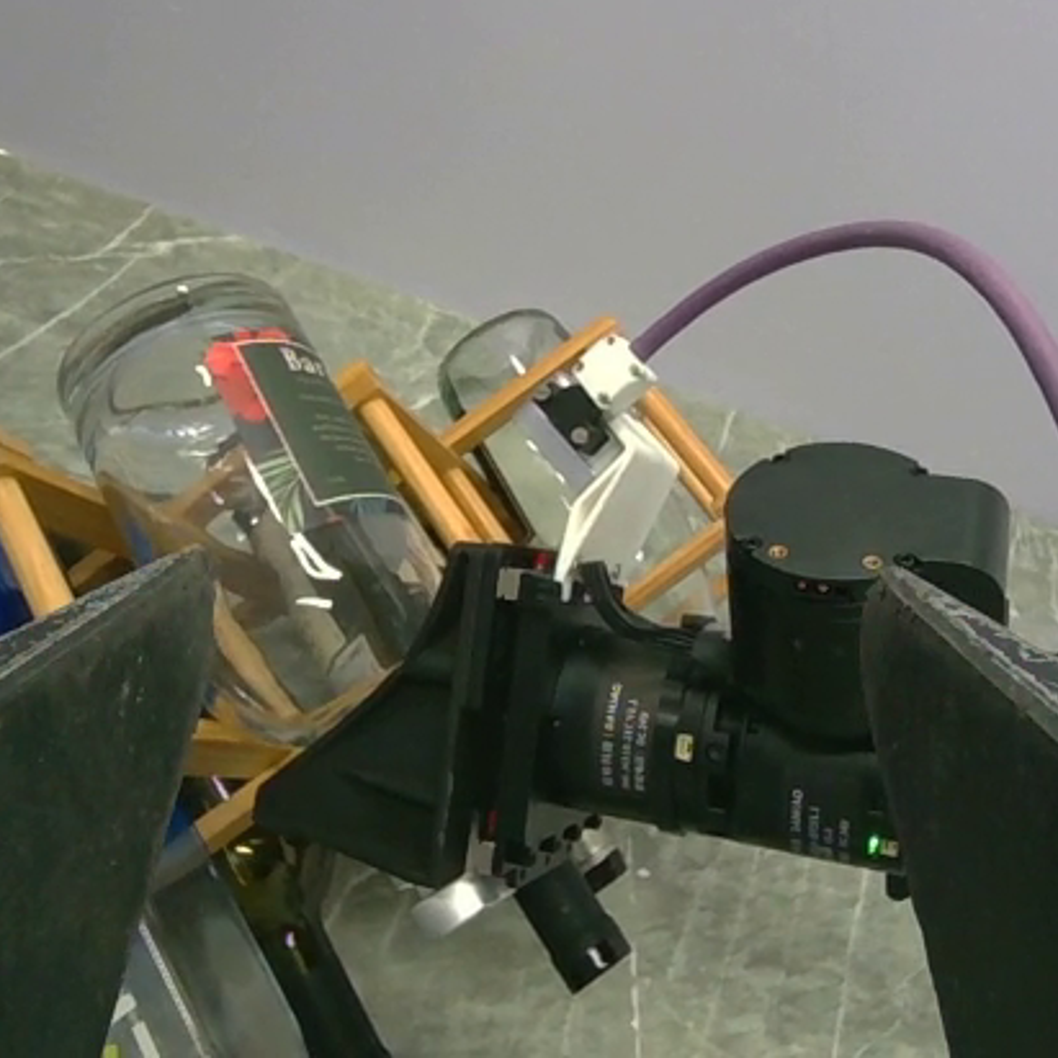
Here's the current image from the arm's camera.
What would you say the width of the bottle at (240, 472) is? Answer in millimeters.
Around 81 mm across.

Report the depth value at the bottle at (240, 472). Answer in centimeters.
The bottle at (240, 472) sits about 36.4 cm away.

